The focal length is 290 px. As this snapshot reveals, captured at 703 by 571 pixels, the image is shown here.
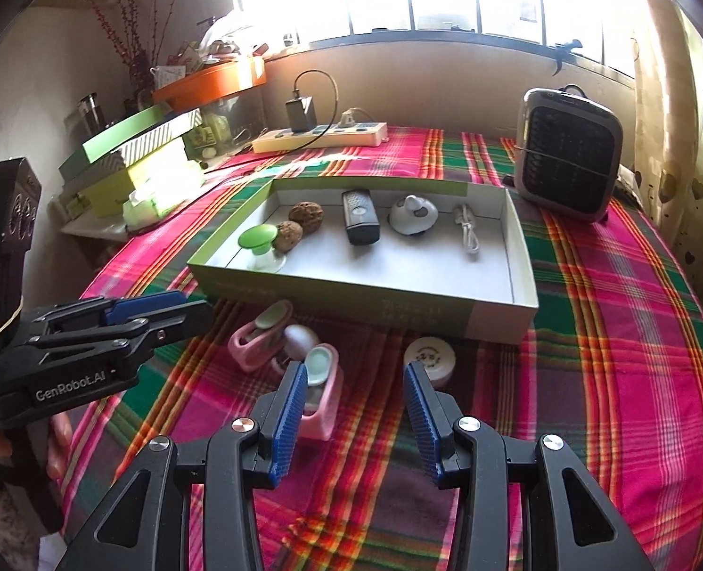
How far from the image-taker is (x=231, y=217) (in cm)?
24.2

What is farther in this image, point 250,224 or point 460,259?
point 250,224

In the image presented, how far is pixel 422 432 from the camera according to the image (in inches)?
3.29

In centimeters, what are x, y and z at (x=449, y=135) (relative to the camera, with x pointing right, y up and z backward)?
(18.0, 27.9, -46.6)

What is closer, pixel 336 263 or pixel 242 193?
pixel 336 263

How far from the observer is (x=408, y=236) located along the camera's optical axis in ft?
0.80

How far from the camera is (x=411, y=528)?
3.78 inches

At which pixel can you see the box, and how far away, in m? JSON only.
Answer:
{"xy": [364, 301], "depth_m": 0.167}

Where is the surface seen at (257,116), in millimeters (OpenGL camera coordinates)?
(-239, 431, -621)

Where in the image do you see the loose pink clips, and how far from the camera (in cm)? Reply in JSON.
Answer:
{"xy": [322, 395], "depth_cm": 13.4}

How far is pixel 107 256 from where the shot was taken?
0.39 meters

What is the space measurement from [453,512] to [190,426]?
0.510 ft

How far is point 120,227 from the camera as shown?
39.6 centimetres

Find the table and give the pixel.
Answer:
(614,357)

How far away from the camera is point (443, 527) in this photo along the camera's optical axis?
0.09 m

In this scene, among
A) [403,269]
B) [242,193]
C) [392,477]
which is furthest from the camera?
[242,193]

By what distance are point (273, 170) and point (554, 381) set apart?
0.44m

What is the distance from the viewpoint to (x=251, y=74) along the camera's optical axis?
0.51 m

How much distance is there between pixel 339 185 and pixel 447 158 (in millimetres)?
203

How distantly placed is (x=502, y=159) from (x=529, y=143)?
0.16 meters
